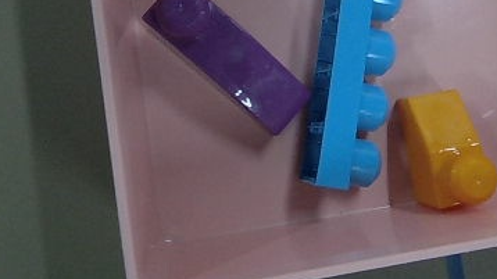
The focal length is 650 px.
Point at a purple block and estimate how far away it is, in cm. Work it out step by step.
Location: (182, 14)
Edge pixels: (210, 75), (247, 32)
Size in the image = √((247 − 210)² + (75 − 32)²) = 57 px
Real size ≈ 3.0 cm
Distance from the camera = focal length × real size / size in the image = 650 × 3.0 / 57 = 34.2 cm
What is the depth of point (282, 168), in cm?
37.5
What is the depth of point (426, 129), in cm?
35.9
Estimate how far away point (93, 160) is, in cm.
35.8
